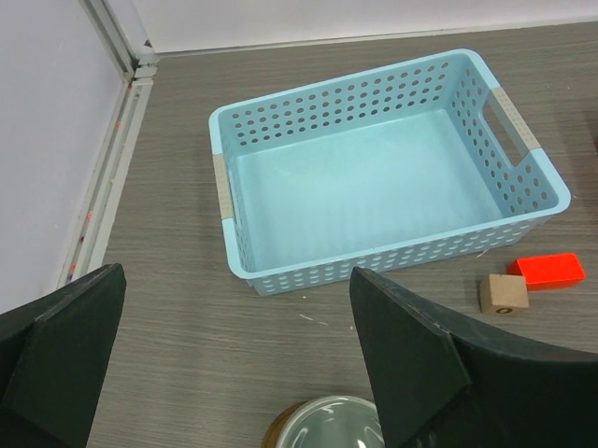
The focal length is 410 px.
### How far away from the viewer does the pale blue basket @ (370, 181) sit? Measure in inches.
18.4in

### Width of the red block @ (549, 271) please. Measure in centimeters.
3.0cm

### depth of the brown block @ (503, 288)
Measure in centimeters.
36.1cm

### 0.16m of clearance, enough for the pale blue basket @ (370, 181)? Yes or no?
No

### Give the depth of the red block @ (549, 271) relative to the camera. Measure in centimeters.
36.4cm

